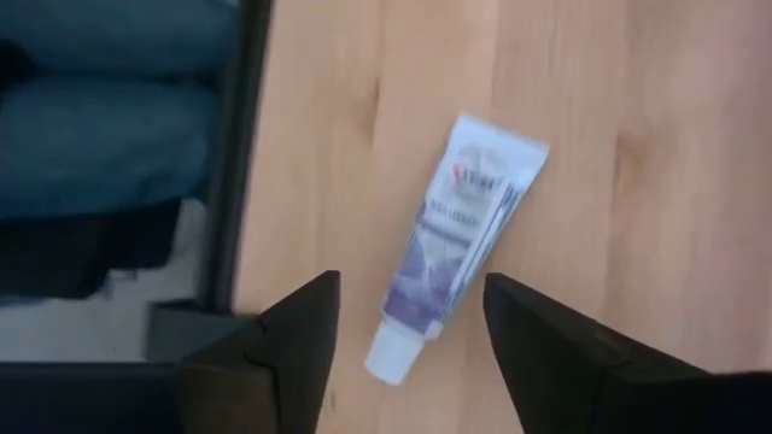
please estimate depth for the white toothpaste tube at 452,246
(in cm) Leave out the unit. 14
